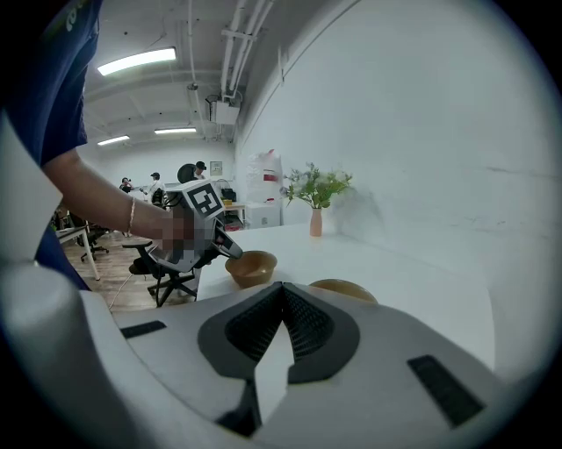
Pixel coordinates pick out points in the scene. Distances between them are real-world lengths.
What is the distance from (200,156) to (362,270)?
601.2 cm

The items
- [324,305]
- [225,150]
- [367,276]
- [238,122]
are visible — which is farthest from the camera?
[225,150]

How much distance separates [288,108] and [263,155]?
48.5 cm

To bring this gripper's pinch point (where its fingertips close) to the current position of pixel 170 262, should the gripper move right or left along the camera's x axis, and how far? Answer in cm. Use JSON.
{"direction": "left", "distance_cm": 17.4}

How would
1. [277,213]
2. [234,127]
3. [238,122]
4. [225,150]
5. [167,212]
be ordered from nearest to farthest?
[167,212] < [277,213] < [238,122] < [234,127] < [225,150]

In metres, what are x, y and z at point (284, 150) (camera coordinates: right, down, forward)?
(0.005, -0.632, 1.117)

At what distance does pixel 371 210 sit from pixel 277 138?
113.3 cm

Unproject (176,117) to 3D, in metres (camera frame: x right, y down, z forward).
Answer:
(-3.372, -3.249, 2.831)

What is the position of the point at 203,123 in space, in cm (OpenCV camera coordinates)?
(-247.9, -300.7, 318.9)

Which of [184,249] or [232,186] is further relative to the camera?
[232,186]

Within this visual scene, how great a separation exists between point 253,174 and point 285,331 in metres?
1.19

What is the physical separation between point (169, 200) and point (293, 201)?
894 mm

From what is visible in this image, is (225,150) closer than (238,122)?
No

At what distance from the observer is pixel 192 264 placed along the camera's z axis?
0.20 m

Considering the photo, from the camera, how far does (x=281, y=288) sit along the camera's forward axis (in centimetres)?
9.9

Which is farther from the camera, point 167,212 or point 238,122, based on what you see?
point 238,122

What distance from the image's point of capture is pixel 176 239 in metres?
0.19

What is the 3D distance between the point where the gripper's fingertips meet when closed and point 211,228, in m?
0.17

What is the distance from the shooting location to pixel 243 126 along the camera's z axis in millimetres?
2892

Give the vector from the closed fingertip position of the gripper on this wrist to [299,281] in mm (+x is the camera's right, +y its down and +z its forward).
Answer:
(46, 94, 191)

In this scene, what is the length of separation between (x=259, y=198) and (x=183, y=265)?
107.9cm

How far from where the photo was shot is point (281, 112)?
1081 millimetres

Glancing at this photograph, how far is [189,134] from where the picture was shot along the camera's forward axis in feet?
12.57

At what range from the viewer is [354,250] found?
446 mm

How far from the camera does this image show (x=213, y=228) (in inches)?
8.75

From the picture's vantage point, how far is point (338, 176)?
17.59 inches

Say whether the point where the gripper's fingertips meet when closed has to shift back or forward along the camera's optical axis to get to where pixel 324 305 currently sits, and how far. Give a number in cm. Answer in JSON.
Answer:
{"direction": "back", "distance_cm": 3.6}
